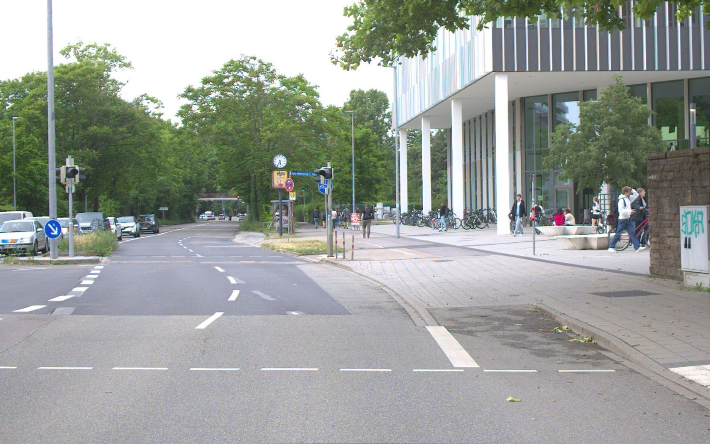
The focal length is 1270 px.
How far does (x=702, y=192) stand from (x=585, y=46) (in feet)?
140

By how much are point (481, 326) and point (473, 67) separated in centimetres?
5456

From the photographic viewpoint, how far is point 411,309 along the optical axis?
2007 cm

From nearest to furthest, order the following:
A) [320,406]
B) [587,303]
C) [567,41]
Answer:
[320,406], [587,303], [567,41]

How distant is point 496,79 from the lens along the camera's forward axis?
222ft

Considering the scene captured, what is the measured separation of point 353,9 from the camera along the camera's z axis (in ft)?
73.6

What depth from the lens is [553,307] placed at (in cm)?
1916

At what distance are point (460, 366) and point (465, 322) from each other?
496cm

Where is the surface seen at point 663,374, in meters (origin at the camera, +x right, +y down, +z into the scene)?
(2.97, 1.48, 12.06)

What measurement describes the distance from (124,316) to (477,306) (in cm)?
546

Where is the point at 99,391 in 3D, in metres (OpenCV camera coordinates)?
(-2.12, 1.45, 10.60)

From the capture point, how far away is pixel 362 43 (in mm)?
19427

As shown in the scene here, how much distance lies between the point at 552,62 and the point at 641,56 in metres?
4.57

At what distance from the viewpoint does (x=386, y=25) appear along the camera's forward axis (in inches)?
749

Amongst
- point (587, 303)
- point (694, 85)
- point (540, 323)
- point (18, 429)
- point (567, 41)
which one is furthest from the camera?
point (694, 85)

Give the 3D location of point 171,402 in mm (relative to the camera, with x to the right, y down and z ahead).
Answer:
(-1444, 1463, 10087)

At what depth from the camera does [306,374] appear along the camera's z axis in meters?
11.8

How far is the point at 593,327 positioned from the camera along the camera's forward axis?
1578 cm

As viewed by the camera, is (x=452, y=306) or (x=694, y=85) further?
(x=694, y=85)

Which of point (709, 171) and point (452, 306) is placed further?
point (709, 171)

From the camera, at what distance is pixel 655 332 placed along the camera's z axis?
14826 millimetres

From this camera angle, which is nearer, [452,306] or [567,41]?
[452,306]

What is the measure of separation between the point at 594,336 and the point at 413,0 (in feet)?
18.4
